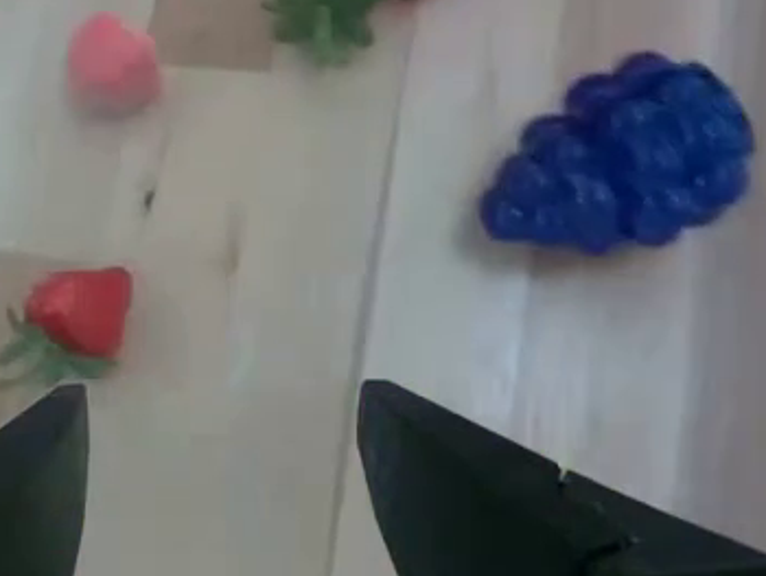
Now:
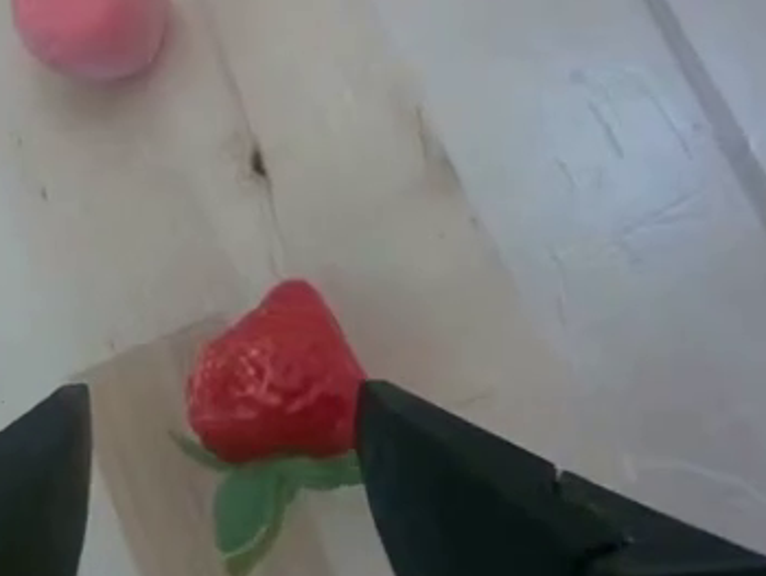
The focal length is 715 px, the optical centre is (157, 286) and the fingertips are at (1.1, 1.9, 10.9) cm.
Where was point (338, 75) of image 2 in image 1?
[215, 181]
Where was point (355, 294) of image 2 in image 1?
[151, 294]
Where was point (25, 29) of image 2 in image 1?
[70, 56]
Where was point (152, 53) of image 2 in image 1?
[132, 108]
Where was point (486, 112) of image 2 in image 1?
[269, 246]
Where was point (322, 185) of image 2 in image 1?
[171, 232]
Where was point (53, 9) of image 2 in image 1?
[88, 58]
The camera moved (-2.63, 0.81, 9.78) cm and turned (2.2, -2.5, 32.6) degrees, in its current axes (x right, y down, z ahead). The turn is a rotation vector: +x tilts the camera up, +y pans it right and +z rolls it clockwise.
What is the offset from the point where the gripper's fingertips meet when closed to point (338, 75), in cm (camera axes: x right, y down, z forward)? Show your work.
Same point in image 1: (215, 181)
Lens distortion: small
Without the rotation = (215, 181) rotated by (-2.2, 2.5, -32.6) degrees = (186, 184)
Parallax in x = 186 - 338 = -152 px
Pixels from centre = 186 - 157 = 29 px
Depth = (focal length × move right - pixels from centre × move ahead) / parallax = (715 × (-2.63) - 29 × 9.78) / (-152) = (-1880.45 - 283.62) / (-152) = -2164.07 / (-152) = 14.2 cm
Right of the camera = (x - centre x) × depth / focal length = (338 - 157) × 14.2 / 715 = 3.6 cm
Down from the camera = (y - centre y) × depth / focal length = (75 - 286) × 14.2 / 715 = -4.2 cm
From the fingertips = (right, down, depth) - fingertips = (3.6, -4.2, 14.2) - (1.1, 1.9, 10.9) = (2.5, -6.1, 3.3) cm
If I closed now, would that point be between the fingertips? no
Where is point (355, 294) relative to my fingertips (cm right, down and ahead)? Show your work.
Same point in image 1: (151, 294)
Lens distortion: small
Without the rotation = (151, 294) rotated by (-2.2, 2.5, -32.6) degrees = (193, 313)
Parallax in x = 193 - 355 = -162 px
Pixels from centre = 193 - 157 = 36 px
Depth = (focal length × move right - pixels from centre × move ahead) / parallax = (715 × (-2.63) - 36 × 9.78) / (-162) = (-1880.45 - 352.08) / (-162) = -2232.53 / (-162) = 13.8 cm
Right of the camera = (x - centre x) × depth / focal length = (355 - 157) × 13.8 / 715 = 3.8 cm
Down from the camera = (y - centre y) × depth / focal length = (294 - 286) × 13.8 / 715 = 0.2 cm
From the fingertips = (right, down, depth) - fingertips = (3.8, 0.2, 13.8) - (1.1, 1.9, 10.9) = (2.7, -1.7, 2.9) cm
If I closed now, would that point be between the fingertips? no
